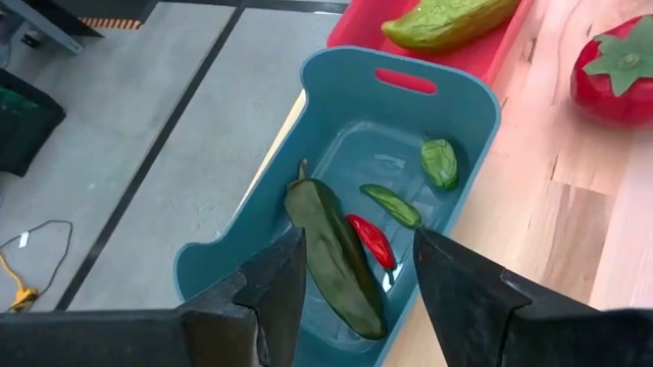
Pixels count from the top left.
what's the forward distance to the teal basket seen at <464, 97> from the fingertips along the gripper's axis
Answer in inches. 4.6
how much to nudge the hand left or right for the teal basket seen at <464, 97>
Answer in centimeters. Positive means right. +7.4
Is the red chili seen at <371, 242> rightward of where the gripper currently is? yes
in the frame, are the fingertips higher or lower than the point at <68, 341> higher
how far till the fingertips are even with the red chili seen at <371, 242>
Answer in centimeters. 12.0
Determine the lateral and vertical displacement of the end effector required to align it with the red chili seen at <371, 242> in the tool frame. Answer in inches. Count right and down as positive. +0.8, +2.6
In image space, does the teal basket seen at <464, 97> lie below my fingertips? no
